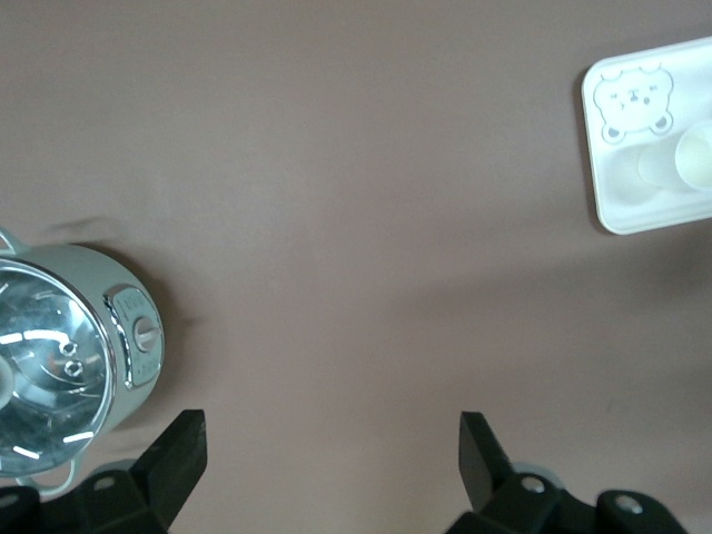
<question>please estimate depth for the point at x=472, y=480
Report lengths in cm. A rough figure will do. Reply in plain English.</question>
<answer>From the lens, the point at x=472, y=480 is about 13 cm away.</answer>
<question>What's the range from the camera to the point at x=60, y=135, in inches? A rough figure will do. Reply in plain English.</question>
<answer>From where the picture was taken, the point at x=60, y=135 is about 22 in away.</answer>
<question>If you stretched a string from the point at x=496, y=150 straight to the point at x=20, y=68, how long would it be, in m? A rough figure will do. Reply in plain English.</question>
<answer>The actual distance between the point at x=496, y=150 and the point at x=20, y=68 is close to 0.61 m.</answer>
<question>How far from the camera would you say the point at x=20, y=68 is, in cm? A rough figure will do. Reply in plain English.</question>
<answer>The estimated depth of the point at x=20, y=68 from the camera is 54 cm.</answer>
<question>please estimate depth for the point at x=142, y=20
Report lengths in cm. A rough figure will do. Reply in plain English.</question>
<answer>In camera coordinates, the point at x=142, y=20 has a depth of 53 cm.</answer>
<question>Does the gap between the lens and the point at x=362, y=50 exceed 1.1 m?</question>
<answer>no</answer>
